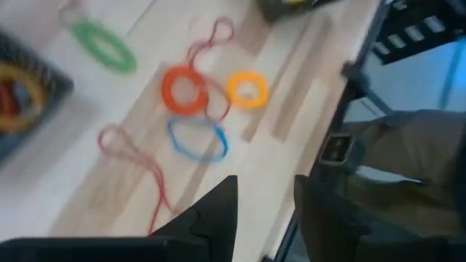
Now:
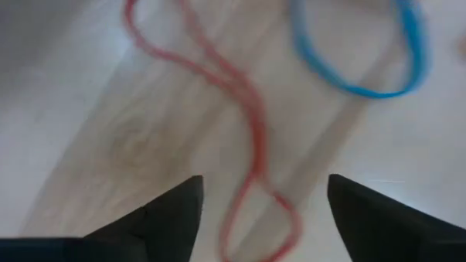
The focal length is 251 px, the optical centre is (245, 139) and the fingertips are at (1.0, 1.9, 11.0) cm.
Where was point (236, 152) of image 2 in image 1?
[152, 193]
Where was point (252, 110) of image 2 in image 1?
[157, 174]
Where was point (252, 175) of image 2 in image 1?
[160, 202]
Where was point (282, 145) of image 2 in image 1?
[173, 187]
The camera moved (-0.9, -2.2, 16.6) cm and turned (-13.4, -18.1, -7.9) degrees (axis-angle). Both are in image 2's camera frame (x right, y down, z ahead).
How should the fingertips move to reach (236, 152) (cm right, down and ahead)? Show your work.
Same point in image 1: (152, 193)
Lens distortion: small
Without the rotation = (152, 193) rotated by (13.4, 18.1, 7.9) degrees = (234, 125)
Shift in y = 125 − 152 = -27 px
Pixels from centre = 125 − 139 = -14 px
Depth = (focal length × move down − pixels from centre × move ahead) ÷ shift = (251 × (-2.2) − (-14) × 16.6) ÷ (-27) = (-552.2 − (-232.4)) ÷ (-27) = -319.8 ÷ (-27) = 11.8 cm
Right of the camera = (x − centre x) × depth ÷ focal length = (236 − 245) × 11.8 ÷ 251 = -0.4 cm
Down from the camera = (y − centre y) × depth ÷ focal length = (152 − 139) × 11.8 ÷ 251 = 0.6 cm
Offset = (right, down, depth) − fingertips = (-0.4, 0.6, 11.8) − (1.0, 1.9, 11.0) = (-1.4, -1.3, 0.8) cm
If I closed now, would that point be between the fingertips? maybe
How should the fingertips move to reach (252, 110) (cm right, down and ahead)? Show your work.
Same point in image 1: (157, 174)
Lens distortion: small
Without the rotation = (157, 174) rotated by (13.4, 18.1, 7.9) degrees = (240, 108)
Shift in x = 240 − 252 = -12 px
Pixels from centre = 240 − 245 = -5 px
Depth = (focal length × move right − pixels from centre × move ahead) ÷ shift = (251 × (-0.9) − (-5) × 16.6) ÷ (-12) = (-225.9 − (-83)) ÷ (-12) = -142.9 ÷ (-12) = 11.9 cm
Right of the camera = (x − centre x) × depth ÷ focal length = (252 − 245) × 11.9 ÷ 251 = 0.3 cm
Down from the camera = (y − centre y) × depth ÷ focal length = (110 − 139) × 11.9 ÷ 251 = -1.4 cm
Offset = (right, down, depth) − fingertips = (0.3, -1.4, 11.9) − (1.0, 1.9, 11.0) = (-0.7, -3.3, 0.9) cm
If I closed now, would that point be between the fingertips? no
